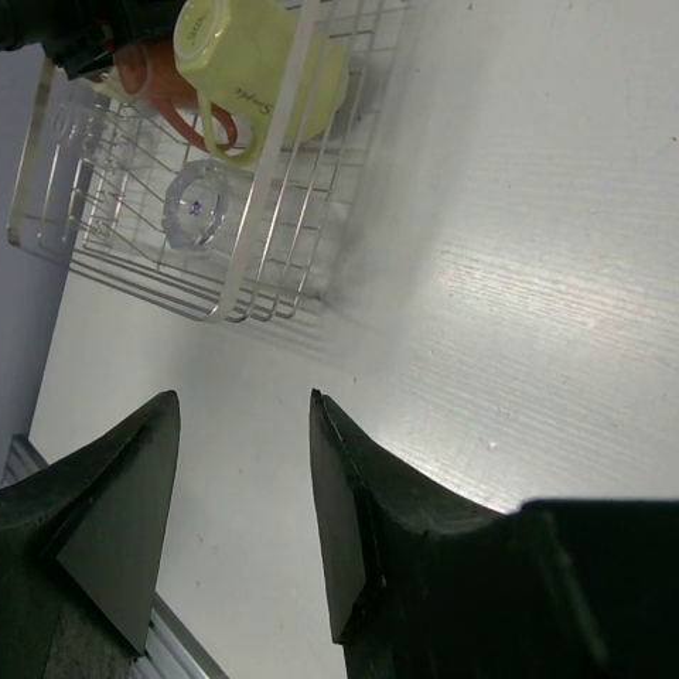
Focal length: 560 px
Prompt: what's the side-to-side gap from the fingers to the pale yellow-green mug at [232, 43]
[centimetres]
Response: Best guess: 1.5 centimetres left.

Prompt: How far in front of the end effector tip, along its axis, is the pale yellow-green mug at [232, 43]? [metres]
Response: 0.287 metres or so.

